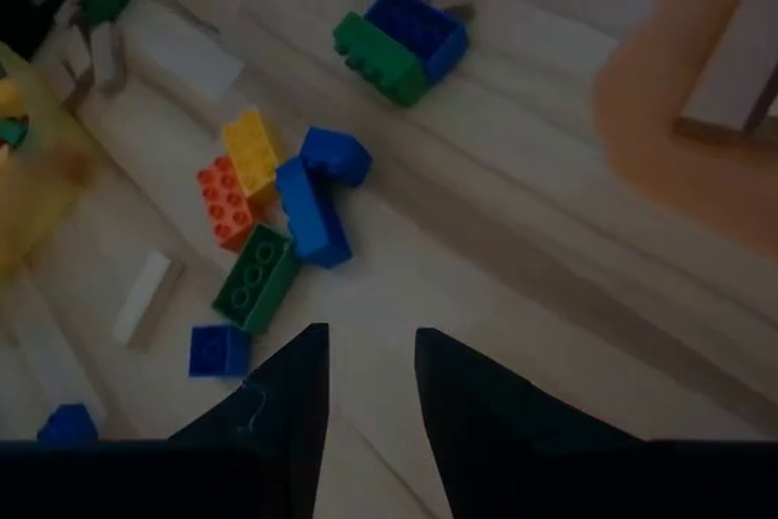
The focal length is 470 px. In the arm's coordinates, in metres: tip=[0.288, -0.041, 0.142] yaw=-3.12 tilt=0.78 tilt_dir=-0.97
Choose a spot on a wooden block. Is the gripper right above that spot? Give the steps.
Wooden block: at (742, 78)
Spot straight below the gripper: (496, 367)
Gap right in the picture ≈ 0.119 m
Gap up in the picture ≈ 0.122 m
Picture right, in the arm's axes = (cos(yaw), sin(yaw)) = (cos(-3.12), sin(-3.12)) = (-1.000, -0.022)
Picture up, in the arm's axes = (-sin(yaw), cos(yaw)) = (0.022, -1.000)
Move = gap right × picture right + gap up × picture up = 0.119 × (-1.000, -0.022) + 0.122 × (0.022, -1.000) = (-0.116, -0.125) m
Goal = tip + move = (0.288, -0.041) + (-0.116, -0.125) = (0.172, -0.166) m
Length of the move = √((-0.116)² + (-0.125)²) = 0.171 m
Lined up (within 0.02 m)? 0.171 ≥ 0.02, so no
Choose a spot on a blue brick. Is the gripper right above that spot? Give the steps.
Blue brick: at (314, 222)
Spot straight below the gripper: (496, 367)
Gap right in the picture ≈ -0.087 m
Gap up in the picture ≈ 0.082 m
Picture right, in the arm's axes = (cos(yaw), sin(yaw)) = (cos(-3.12), sin(-3.12)) = (-1.000, -0.022)
Picture up, in the arm's axes = (-sin(yaw), cos(yaw)) = (0.022, -1.000)
Move = gap right × picture right + gap up × picture up = -0.087 × (-1.000, -0.022) + 0.082 × (0.022, -1.000) = (0.089, -0.080) m
Goal = tip + move = (0.288, -0.041) + (0.089, -0.080) = (0.377, -0.121) m
Length of the move = √(0.089² + (-0.080)²) = 0.120 m
Lined up (within 0.02 m)? 0.120 ≥ 0.02, so no
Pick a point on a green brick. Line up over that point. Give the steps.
Green brick: at (381, 59)
Spot straight below the gripper: (496, 367)
Gap right in the picture ≈ -0.044 m
Gap up in the picture ≈ 0.178 m
Picture right, in the arm's axes = (cos(yaw), sin(yaw)) = (cos(-3.12), sin(-3.12)) = (-1.000, -0.022)
Picture up, in the arm's axes = (-sin(yaw), cos(yaw)) = (0.022, -1.000)
Move = gap right × picture right + gap up × picture up = -0.044 × (-1.000, -0.022) + 0.178 × (0.022, -1.000) = (0.048, -0.177) m
Goal = tip + move = (0.288, -0.041) + (0.048, -0.177) = (0.336, -0.218) m
Length of the move = √(0.048² + (-0.177)²) = 0.183 m
Lined up before the move (within 0.02 m)? 0.183 ≥ 0.02, so no
